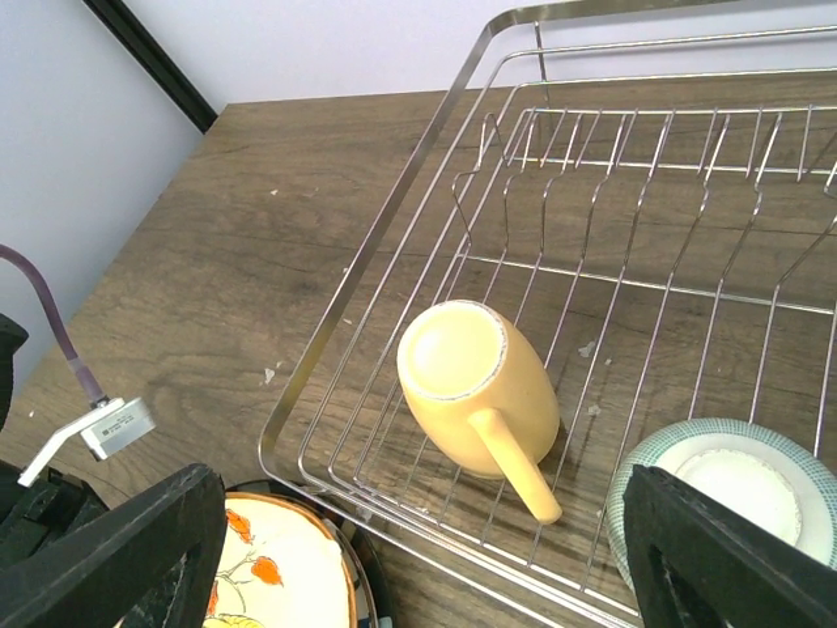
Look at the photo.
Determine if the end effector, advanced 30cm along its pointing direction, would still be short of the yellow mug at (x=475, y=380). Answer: no
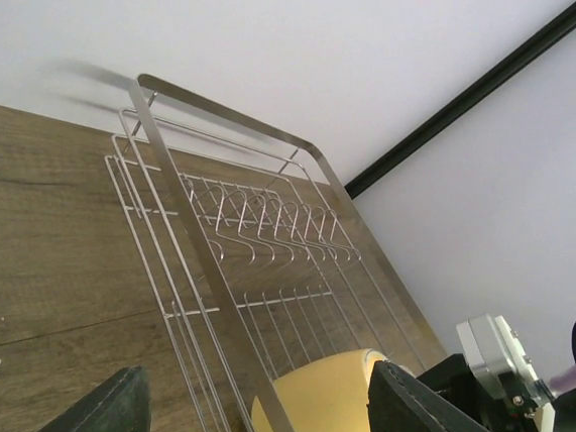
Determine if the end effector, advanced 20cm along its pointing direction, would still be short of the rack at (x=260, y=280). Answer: yes
